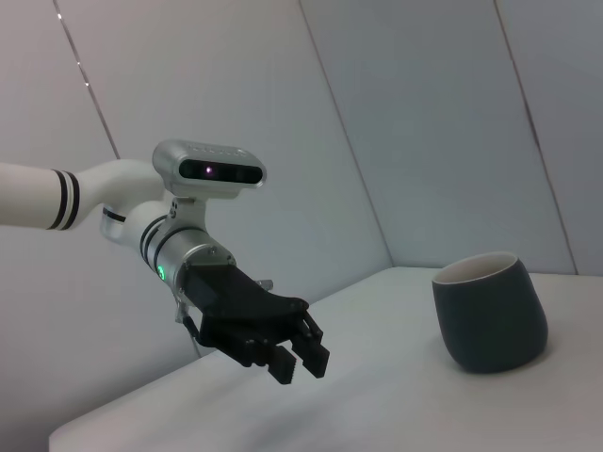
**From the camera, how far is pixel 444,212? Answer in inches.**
33.0 inches.

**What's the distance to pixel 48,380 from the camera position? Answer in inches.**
31.7 inches.

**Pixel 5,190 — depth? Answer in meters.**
0.485 meters.

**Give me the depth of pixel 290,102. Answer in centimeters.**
95.6 centimeters.

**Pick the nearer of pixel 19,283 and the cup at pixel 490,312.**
The cup at pixel 490,312.

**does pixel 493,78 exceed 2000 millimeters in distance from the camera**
No.

